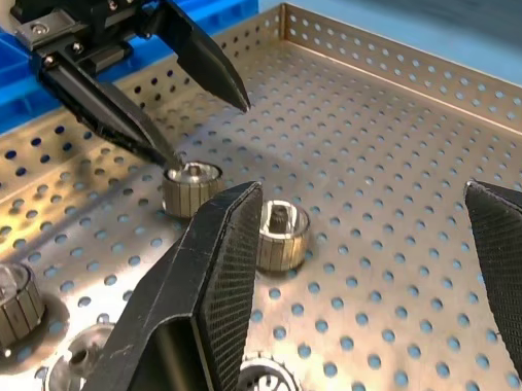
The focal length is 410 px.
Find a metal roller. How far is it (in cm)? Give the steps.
Location: (285, 220)
Edges: (280, 271), (287, 201)
Span in the image = √((287 - 280)² + (271 - 201)²) = 70 px
Physical span ≈ 3.8 cm
Depth = focal length × physical span / span in the image = 410 × 3.8 / 70 = 22.3 cm
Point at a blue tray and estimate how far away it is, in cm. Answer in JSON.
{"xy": [20, 97], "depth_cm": 23.1}
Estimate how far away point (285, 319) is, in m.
0.203
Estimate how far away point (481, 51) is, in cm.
40.7
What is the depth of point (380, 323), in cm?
20.4
